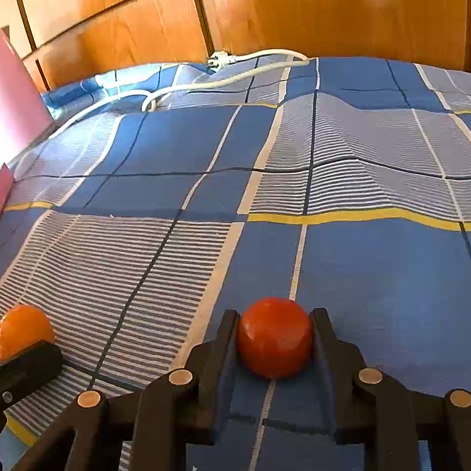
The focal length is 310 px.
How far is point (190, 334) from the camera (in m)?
0.125
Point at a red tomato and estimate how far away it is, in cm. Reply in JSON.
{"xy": [275, 335], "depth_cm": 10.1}
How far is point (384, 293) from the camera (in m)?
0.127
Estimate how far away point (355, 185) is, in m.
0.176
